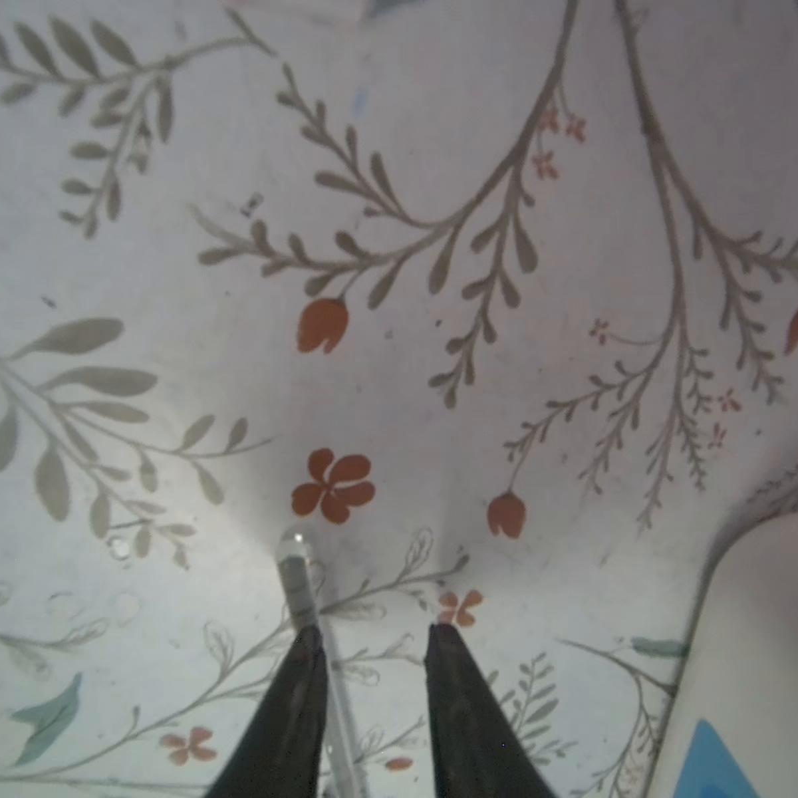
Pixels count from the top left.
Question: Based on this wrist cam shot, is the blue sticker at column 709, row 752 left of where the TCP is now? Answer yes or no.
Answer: no

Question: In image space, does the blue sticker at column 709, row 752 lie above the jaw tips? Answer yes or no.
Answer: no

